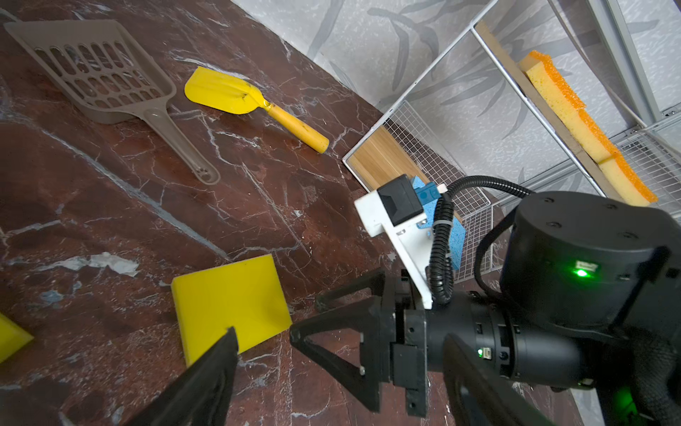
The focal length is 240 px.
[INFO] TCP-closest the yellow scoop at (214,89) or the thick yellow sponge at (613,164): The yellow scoop
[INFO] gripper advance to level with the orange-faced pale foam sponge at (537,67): 236 mm
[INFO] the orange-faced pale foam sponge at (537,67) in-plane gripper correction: Right by 222 mm, up by 103 mm
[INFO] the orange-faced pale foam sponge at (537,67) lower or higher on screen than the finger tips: Higher
